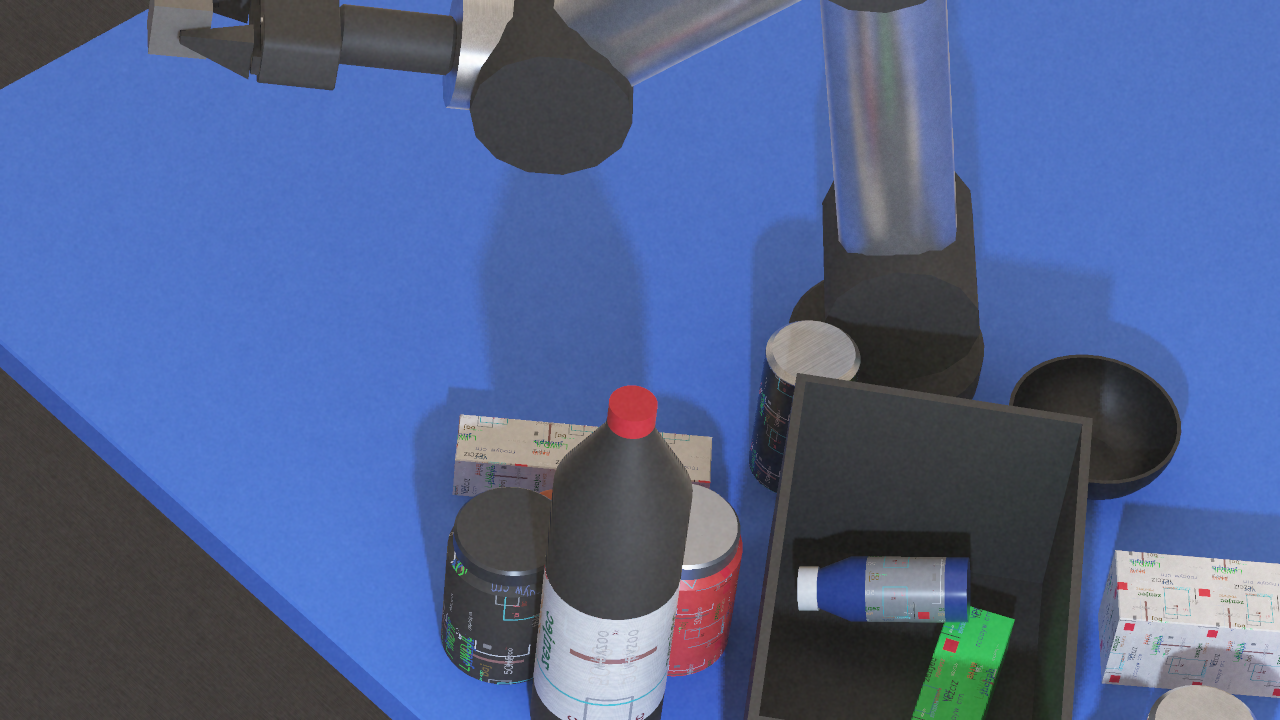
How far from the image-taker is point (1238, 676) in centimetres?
262.6

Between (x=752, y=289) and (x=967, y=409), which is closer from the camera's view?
(x=967, y=409)

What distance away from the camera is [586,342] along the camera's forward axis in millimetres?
2817

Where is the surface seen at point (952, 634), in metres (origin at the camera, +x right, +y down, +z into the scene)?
(0.211, 0.186, 2.604)

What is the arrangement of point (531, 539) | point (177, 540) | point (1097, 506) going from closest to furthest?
point (531, 539)
point (1097, 506)
point (177, 540)

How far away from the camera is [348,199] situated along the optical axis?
9.505ft

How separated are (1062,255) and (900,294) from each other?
0.911 feet

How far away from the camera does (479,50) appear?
101.55 inches

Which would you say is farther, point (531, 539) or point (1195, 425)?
point (1195, 425)

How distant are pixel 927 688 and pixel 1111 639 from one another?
0.452 ft

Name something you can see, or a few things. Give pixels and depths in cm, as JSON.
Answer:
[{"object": "bottle", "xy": [612, 570], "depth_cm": 240.5}, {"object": "cube", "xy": [175, 21], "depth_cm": 256.2}]

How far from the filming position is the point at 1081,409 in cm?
279.7

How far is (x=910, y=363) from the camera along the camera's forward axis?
8.968ft

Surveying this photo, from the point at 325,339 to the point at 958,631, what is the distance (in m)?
0.523

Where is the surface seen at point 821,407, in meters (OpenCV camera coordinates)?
(0.122, 0.032, 2.592)

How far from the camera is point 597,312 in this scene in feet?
9.313

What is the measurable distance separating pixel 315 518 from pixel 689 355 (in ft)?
1.039

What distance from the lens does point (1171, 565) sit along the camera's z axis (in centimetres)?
262.2
